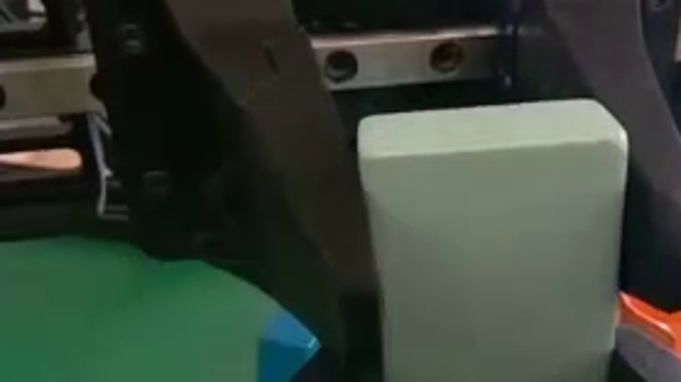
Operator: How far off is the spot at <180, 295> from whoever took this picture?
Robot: About 53.4 cm from the camera.
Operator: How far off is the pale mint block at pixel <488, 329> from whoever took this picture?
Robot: About 9.6 cm from the camera.
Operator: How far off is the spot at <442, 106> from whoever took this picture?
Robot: About 16.1 cm from the camera.
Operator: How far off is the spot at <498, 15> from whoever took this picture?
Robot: About 15.8 cm from the camera.
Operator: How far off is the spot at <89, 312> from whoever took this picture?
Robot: About 50.8 cm from the camera.
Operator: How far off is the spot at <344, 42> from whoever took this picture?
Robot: About 15.0 cm from the camera.
